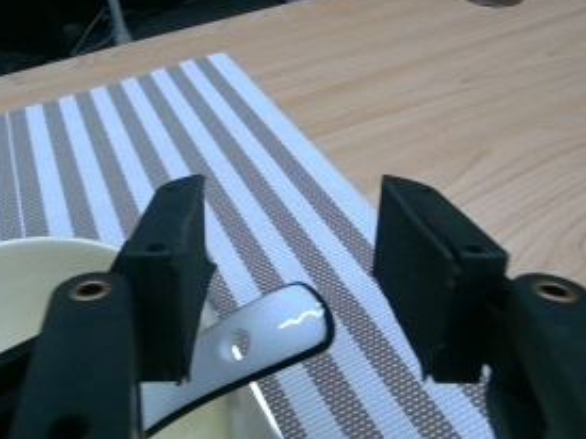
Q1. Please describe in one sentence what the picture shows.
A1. The picture shows the two black fingers of a gripper around a white handle with a black edge, above a cream bowl and a striped placemat on a light wooden table.

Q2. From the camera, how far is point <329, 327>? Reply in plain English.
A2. Seen from the camera, point <329, 327> lies at a depth of 9.8 cm.

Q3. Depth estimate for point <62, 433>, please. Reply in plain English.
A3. Point <62, 433> appears at a camera distance of 4.8 cm.

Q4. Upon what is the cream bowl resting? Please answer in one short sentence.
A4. The cream bowl is resting on a grey-brown and white striped placemat.

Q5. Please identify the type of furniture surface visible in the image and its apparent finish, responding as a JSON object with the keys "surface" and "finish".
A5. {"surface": "tabletop", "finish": "light wood grain"}

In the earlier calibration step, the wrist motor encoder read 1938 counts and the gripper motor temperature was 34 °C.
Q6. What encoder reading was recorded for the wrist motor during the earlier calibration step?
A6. 1938 counts

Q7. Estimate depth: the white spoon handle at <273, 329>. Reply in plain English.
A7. The white spoon handle at <273, 329> lies at roughly 10.0 cm from the camera.

